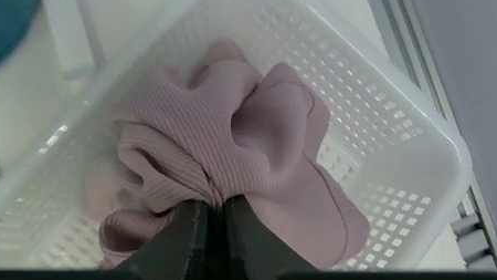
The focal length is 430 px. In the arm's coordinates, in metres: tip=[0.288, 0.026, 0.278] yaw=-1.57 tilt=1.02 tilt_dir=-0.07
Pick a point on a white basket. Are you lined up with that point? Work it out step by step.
White basket: pixel (400, 161)
Where the gripper would land if lowered vertically: (216, 197)
Offset right in the image ≈ 0.185 m
Offset up in the image ≈ 0.034 m
Image right, in the arm's axes = (cos(yaw), sin(yaw)) = (cos(-1.57), sin(-1.57)) = (0.001, -1.000)
Image up, in the arm's axes = (-sin(yaw), cos(yaw)) = (1.000, 0.001)
Move = offset right × image right + offset up × image up = 0.185 × (0.001, -1.000) + 0.034 × (1.000, 0.001) = (0.034, -0.185) m
New position = tip + move = (0.288, 0.026) + (0.034, -0.185) = (0.322, -0.159) m
Distance to move = √(0.034² + (-0.185)²) = 0.188 m
Lined up (within 0.02 m)? 0.188 ≥ 0.02, so no
